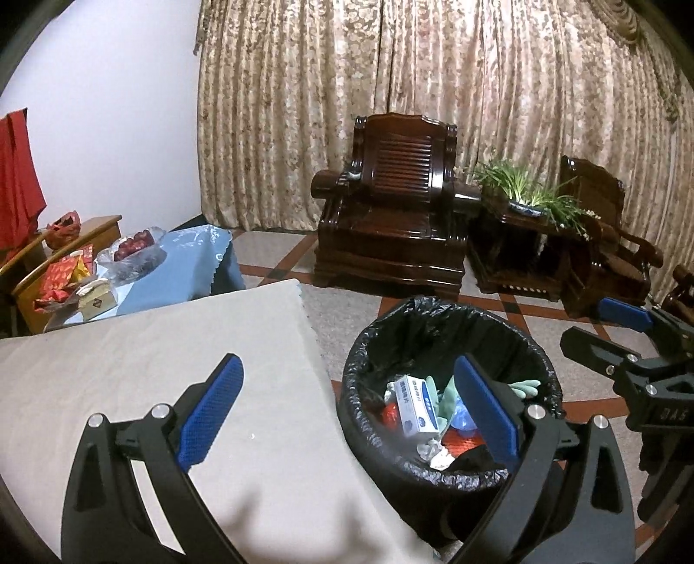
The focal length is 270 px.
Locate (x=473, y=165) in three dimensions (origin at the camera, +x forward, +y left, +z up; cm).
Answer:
(161.9, -88.9, 84.7)

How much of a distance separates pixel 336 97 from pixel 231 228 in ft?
4.989

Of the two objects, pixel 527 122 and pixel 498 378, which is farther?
pixel 527 122

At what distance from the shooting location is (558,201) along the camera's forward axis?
1.232m

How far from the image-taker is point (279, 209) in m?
2.227

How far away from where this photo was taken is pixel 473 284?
1.562m

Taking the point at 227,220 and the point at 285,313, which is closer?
the point at 285,313

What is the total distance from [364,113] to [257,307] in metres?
1.735

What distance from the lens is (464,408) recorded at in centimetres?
38.8

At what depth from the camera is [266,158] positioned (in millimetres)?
2004

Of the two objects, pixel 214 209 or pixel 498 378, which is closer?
pixel 498 378

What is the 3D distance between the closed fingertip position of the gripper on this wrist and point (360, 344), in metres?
0.273

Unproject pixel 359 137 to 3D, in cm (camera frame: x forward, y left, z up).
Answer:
(161.2, -7.0, 99.4)

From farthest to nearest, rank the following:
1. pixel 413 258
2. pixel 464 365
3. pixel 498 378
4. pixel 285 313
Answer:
pixel 413 258 > pixel 285 313 > pixel 498 378 > pixel 464 365

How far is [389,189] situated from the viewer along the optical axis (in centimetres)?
169.9

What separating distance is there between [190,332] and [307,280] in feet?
3.734

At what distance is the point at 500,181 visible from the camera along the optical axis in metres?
1.381

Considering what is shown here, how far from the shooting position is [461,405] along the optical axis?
393mm

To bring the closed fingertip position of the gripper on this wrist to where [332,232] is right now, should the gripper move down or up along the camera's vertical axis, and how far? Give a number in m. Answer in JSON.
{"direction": "up", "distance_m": 0.300}

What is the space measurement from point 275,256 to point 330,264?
606mm

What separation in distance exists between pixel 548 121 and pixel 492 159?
64.0 cm

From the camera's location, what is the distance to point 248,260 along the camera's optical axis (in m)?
1.819

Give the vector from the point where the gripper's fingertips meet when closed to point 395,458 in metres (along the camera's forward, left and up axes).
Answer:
(0.119, -0.052, -0.159)

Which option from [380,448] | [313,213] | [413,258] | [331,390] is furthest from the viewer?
[313,213]

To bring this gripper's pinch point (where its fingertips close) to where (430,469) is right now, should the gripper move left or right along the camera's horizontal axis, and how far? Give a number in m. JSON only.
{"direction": "right", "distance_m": 0.091}

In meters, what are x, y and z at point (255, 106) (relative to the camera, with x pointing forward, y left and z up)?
(1.772, 0.786, 1.499)

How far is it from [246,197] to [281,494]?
2382 millimetres
